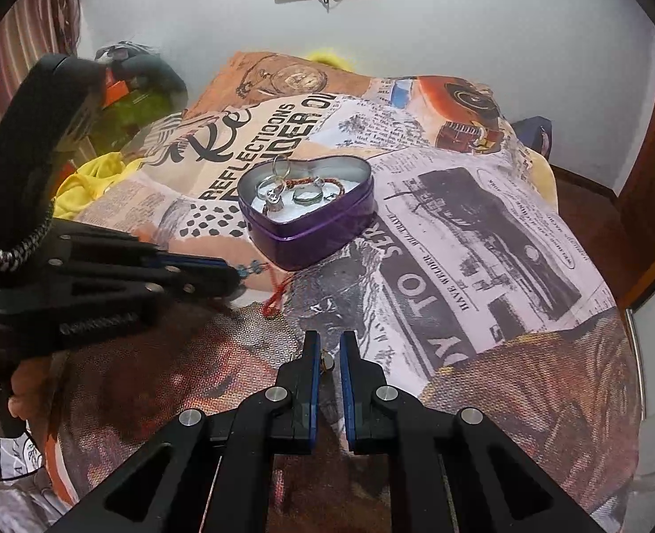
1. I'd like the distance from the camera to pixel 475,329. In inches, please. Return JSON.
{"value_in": 4.9}
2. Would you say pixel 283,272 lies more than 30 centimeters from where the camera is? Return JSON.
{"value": false}
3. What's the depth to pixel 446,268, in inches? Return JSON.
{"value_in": 6.1}
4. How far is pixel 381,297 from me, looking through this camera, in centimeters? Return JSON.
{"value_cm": 14.6}
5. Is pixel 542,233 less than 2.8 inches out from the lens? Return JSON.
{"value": false}
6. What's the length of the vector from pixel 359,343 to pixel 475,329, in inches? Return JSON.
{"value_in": 2.4}
